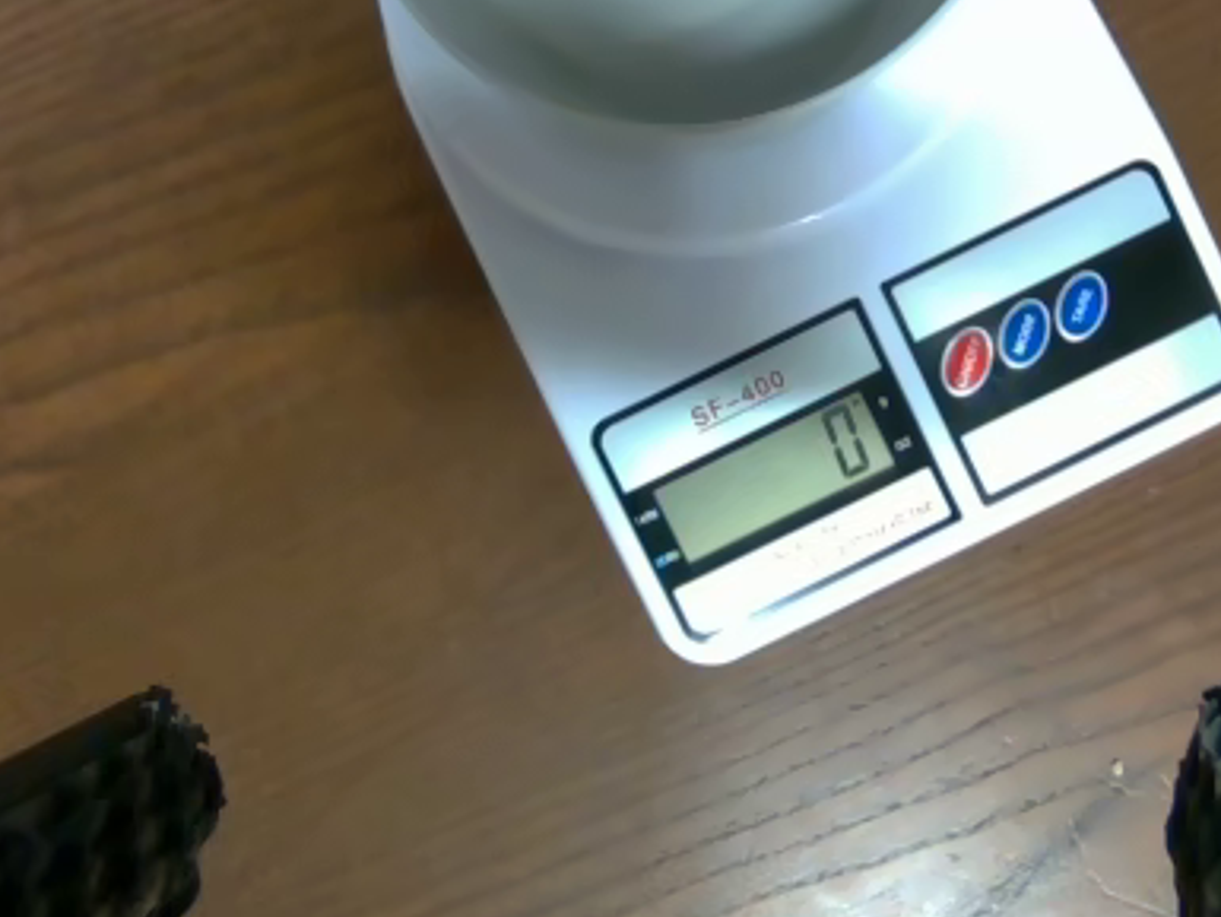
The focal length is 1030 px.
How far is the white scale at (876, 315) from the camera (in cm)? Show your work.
Real size ~ 15.0 cm
Opposite edges: (519, 337), (1119, 55)
Size in the image = sqrt((1119 - 519)**2 + (337 - 55)**2) = 663 px
Distance = focal length * real size / size in the image = 1030 * 15.0 / 663 = 23.3 cm
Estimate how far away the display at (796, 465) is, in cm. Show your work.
Real size ~ 5.1 cm
Opposite edges: (669, 526), (875, 428)
Size in the image = sqrt((875 - 669)**2 + (526 - 428)**2) = 228 px
Distance = focal length * real size / size in the image = 1030 * 5.1 / 228 = 23.0 cm
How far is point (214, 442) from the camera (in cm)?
25.6
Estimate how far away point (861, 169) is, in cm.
21.6
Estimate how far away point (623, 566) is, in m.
0.232
